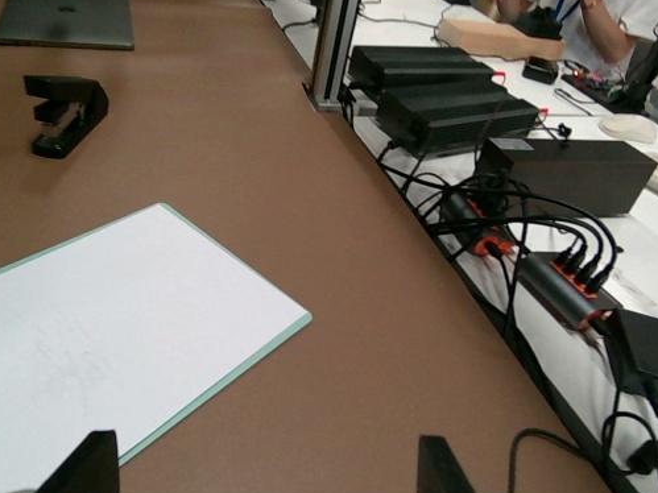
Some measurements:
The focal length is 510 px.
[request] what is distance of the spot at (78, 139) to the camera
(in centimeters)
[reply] The depth is 61.1 cm.
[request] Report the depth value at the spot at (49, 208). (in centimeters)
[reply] Around 50.8 cm.
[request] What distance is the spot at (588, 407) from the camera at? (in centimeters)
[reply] Somewhere near 45.9 cm.
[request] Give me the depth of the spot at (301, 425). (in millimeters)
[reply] Depth: 376 mm.
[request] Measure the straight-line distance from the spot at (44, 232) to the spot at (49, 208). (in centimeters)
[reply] Looks like 4.0 cm.
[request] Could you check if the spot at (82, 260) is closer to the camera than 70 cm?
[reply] Yes
